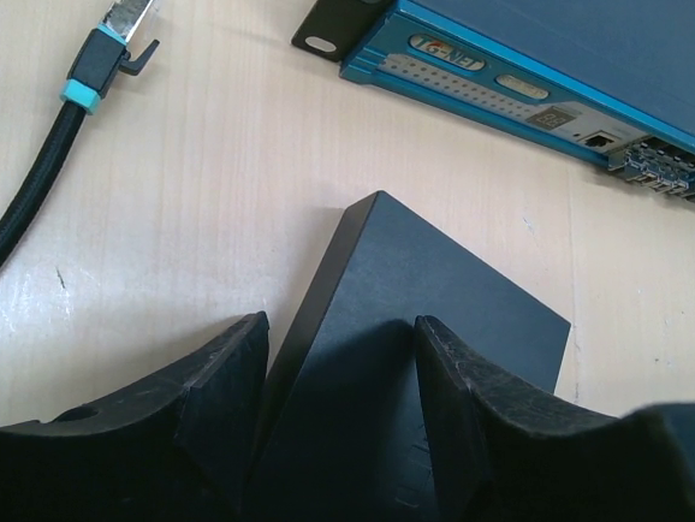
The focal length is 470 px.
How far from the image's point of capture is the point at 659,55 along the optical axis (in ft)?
0.688

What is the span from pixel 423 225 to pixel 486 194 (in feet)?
0.209

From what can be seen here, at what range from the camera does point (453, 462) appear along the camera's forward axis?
0.307 ft

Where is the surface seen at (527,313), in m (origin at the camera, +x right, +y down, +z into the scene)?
(0.067, 0.020, 0.174)

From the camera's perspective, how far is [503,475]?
0.205 feet

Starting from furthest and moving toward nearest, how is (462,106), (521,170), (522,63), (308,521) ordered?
(521,170), (462,106), (522,63), (308,521)

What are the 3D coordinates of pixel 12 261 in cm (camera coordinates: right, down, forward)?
(-8.7, 0.0, 12.4)

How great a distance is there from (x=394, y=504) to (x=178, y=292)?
9.1cm

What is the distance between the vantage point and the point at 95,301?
0.131 metres

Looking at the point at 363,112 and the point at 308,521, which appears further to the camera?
the point at 363,112

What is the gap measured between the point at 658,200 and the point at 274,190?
0.233 meters

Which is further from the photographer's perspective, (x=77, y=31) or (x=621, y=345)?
(x=621, y=345)

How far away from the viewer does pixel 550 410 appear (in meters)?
0.072

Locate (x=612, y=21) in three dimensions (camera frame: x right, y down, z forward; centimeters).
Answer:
(11.2, -10.1, 19.6)

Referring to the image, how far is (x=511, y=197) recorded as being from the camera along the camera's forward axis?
213 millimetres

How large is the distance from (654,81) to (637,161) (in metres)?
0.039

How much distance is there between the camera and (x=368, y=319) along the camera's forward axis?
0.468ft

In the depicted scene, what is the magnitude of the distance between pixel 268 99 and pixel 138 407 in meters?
0.118

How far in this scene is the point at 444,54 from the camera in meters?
0.163

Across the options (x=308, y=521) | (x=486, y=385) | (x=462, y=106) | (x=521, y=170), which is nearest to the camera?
(x=486, y=385)

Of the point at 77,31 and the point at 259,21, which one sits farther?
the point at 259,21

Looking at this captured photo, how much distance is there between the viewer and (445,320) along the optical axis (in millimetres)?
156

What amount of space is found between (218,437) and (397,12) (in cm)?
12.9
